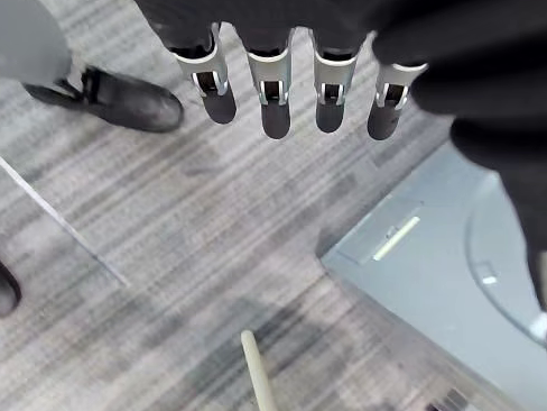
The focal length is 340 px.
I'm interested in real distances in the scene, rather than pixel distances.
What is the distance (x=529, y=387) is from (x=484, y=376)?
32mm

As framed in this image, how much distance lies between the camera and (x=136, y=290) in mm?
564

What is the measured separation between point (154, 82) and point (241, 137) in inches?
5.81

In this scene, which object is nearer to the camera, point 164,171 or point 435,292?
point 435,292

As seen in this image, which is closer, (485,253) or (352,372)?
(485,253)

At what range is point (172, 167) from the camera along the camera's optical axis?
549 millimetres

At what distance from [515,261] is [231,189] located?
409 millimetres

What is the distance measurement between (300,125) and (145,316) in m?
0.40

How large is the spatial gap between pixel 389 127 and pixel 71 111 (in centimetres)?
51.3

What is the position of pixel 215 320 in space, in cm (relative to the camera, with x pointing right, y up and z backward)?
(-9.7, -19.6, -58.0)

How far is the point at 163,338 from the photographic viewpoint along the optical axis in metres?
0.57

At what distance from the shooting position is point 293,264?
0.59 metres

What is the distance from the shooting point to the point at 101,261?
0.56 metres

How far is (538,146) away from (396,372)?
72.9cm

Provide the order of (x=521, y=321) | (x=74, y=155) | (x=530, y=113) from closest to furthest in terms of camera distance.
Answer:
1. (x=530, y=113)
2. (x=521, y=321)
3. (x=74, y=155)

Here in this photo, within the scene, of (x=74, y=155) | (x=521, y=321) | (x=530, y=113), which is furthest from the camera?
(x=74, y=155)

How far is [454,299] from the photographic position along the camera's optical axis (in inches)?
12.26

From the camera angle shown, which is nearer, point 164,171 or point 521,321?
point 521,321

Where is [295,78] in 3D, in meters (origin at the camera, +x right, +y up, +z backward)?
(0.036, 0.211, -0.556)

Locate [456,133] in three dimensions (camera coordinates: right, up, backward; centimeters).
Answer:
(4.5, 1.8, -7.8)

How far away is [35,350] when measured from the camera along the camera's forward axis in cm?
55.8

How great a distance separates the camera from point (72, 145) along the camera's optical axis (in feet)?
1.74

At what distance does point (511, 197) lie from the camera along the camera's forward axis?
7.3 cm
